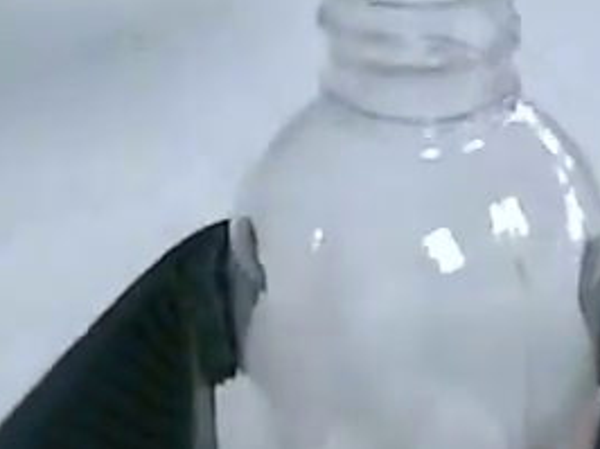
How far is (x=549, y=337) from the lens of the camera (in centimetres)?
11.8

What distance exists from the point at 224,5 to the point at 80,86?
0.08 meters

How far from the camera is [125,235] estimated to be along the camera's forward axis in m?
0.31

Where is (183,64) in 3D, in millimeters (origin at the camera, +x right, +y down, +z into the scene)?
(-42, -59, 378)

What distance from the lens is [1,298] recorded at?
0.956ft

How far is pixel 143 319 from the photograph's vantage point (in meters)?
0.11

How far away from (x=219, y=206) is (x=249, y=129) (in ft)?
0.13

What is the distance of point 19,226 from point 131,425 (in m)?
0.22

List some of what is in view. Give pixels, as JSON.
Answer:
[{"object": "open clear bottle", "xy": [418, 233]}]

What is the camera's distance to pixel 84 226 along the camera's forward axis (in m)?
0.31

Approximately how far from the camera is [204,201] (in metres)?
0.32

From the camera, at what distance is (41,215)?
31.6cm

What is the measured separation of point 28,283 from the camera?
296mm

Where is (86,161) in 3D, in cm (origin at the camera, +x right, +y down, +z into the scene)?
(-6.7, -2.1, 33.4)

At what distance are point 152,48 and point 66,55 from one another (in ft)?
0.10
